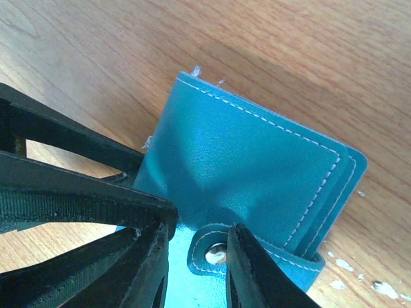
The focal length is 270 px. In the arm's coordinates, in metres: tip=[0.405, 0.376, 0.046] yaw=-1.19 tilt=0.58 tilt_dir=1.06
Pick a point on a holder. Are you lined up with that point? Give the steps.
Holder: at (251, 156)
Where the gripper would land: (207, 226)
Offset right in the picture ≈ 0.016 m
Offset up in the picture ≈ 0.027 m
Picture right, in the arm's axes = (cos(yaw), sin(yaw)) = (cos(-1.19), sin(-1.19)) = (0.372, -0.928)
Picture up, in the arm's axes = (-sin(yaw), cos(yaw)) = (0.928, 0.372)
Move = offset right · picture right + offset up · picture up = 0.016 · (0.372, -0.928) + 0.027 · (0.928, 0.372) = (0.031, -0.005) m
Goal = tip + move = (0.405, 0.376) + (0.031, -0.005) = (0.436, 0.371) m
Distance to move = √(0.031² + (-0.005)²) = 0.031 m
Lined up (within 0.02 m)? 0.031 ≥ 0.02, so no
